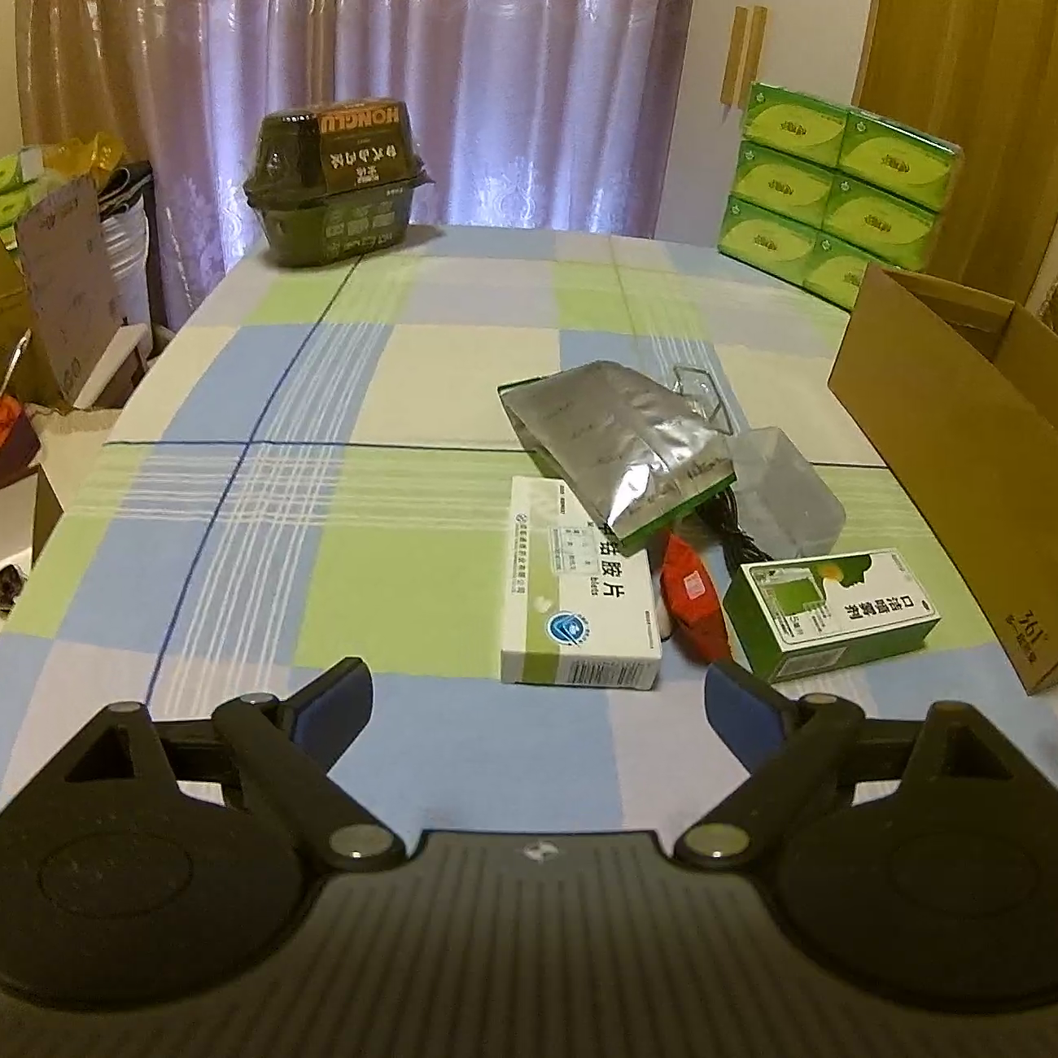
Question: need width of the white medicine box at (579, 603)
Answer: The white medicine box at (579, 603): about 7.2 cm.

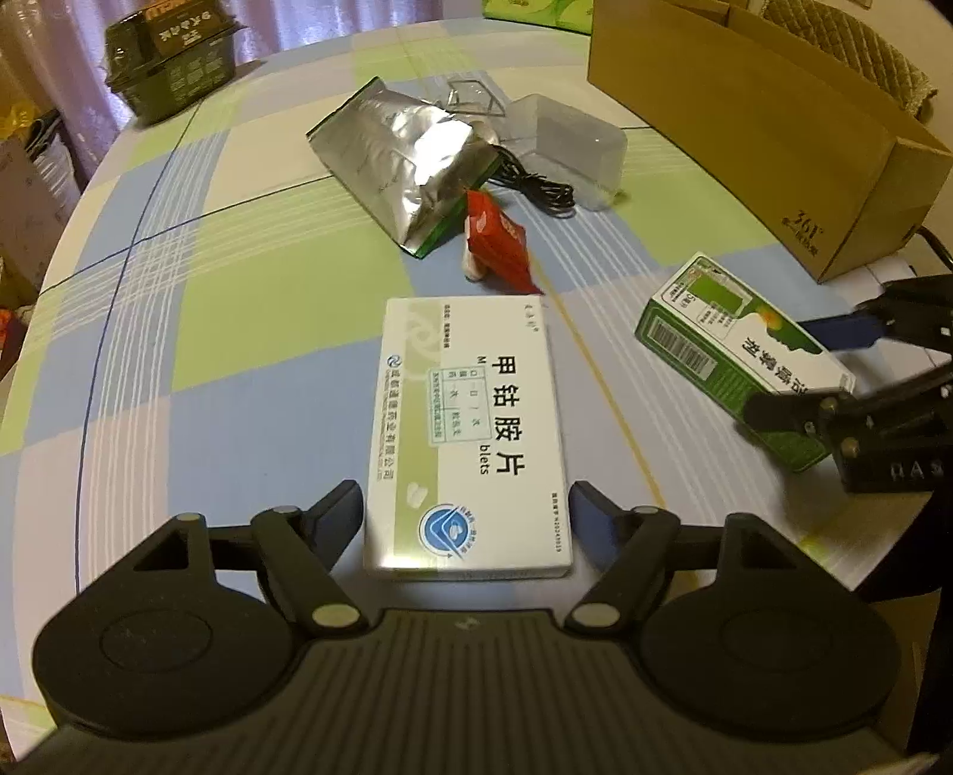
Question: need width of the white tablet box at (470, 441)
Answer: The white tablet box at (470, 441): about 6.6 cm.

